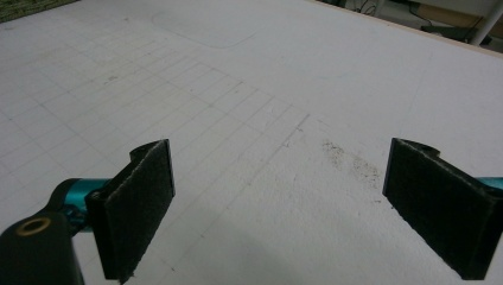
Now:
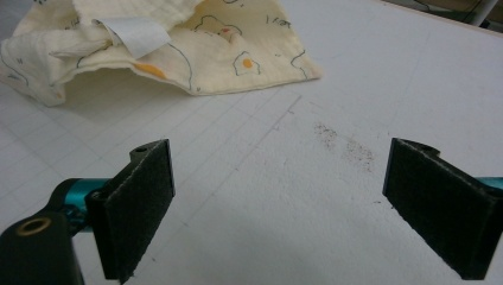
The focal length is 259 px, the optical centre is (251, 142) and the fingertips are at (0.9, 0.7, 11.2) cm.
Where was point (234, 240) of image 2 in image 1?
[248, 252]
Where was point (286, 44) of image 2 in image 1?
[294, 64]
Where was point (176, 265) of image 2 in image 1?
[194, 275]
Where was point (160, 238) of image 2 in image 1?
[179, 249]
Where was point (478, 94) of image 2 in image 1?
[479, 113]
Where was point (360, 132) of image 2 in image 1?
[365, 149]
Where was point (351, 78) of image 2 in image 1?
[357, 98]
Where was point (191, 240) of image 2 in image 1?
[208, 251]
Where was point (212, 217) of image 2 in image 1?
[227, 230]
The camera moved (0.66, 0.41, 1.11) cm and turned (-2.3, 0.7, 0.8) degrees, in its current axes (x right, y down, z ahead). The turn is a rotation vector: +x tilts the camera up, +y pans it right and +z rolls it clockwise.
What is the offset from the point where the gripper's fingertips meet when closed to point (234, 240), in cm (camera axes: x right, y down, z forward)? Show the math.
Match in image 1: (248, 252)
Lens distortion: small
Corrected for the turn = (248, 252) rotated by (2.3, -0.7, -0.8) degrees = (246, 240)
Parallax in x = 246 − 234 = 12 px
Pixels from centre = 246 − 251 = -5 px
Depth = (focal length × move right − pixels from centre × move ahead) / parallax = (259 × 0.66 − (-5) × 1.11) / 12 = (170.94 − (-5.55)) / 12 = 176.49 / 12 = 14.7 cm
Right of the camera = (x − centre x) × depth / focal length = (234 − 251) × 14.7 / 259 = -1.0 cm
Down from the camera = (y − centre y) × depth / focal length = (240 − 142) × 14.7 / 259 = 5.6 cm
From the fingertips = (right, down, depth) − fingertips = (-1.0, 5.6, 14.7) − (0.9, 0.7, 11.2) = (-1.9, 4.9, 3.5) cm
Between the fingers? no
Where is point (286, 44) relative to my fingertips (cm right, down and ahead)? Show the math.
Match in image 1: (294, 64)
Lens distortion: small
Corrected for the turn = (294, 64) rotated by (2.3, -0.7, -0.8) degrees = (290, 52)
Parallax in y = 52 − 44 = 8 px, too small to triangulate
Estimated depth ≈ 26.5 cm
Right of the camera = (x − centre x) × depth / focal length = (286 − 251) × 26.5 / 259 = 3.6 cm
Down from the camera = (y − centre y) × depth / focal length = (44 − 142) × 26.5 / 259 = -10.0 cm
From the fingertips = (right, down, depth) − fingertips = (3.6, -10.0, 26.5) − (0.9, 0.7, 11.2) = (2.7, -10.7, 15.3) cm
Between the fingers? no
